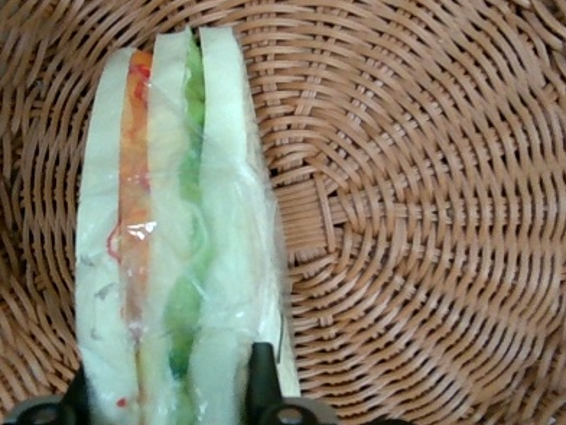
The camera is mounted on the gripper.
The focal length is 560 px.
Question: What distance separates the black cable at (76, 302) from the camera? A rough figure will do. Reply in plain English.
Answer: I don't see a black cable.

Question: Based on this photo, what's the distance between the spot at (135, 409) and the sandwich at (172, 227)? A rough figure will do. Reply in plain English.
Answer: About 0.04 metres.

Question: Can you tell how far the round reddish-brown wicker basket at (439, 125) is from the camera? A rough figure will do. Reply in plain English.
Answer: Depth: 0.21 metres.

